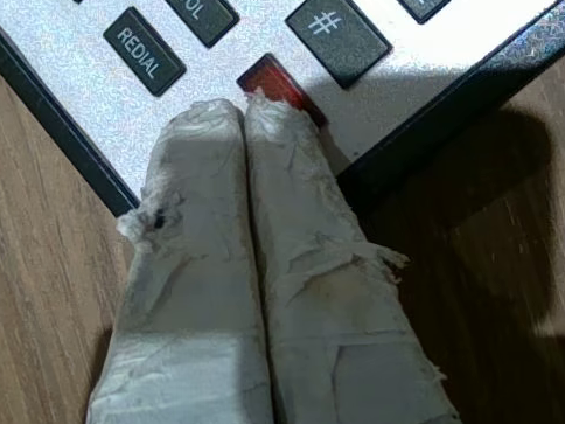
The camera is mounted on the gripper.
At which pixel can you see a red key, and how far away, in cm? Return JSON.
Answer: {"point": [276, 84], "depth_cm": 12.6}
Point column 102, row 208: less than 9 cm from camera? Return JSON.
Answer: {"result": false}
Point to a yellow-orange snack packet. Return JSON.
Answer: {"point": null}
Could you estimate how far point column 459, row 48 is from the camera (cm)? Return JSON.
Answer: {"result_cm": 12.2}
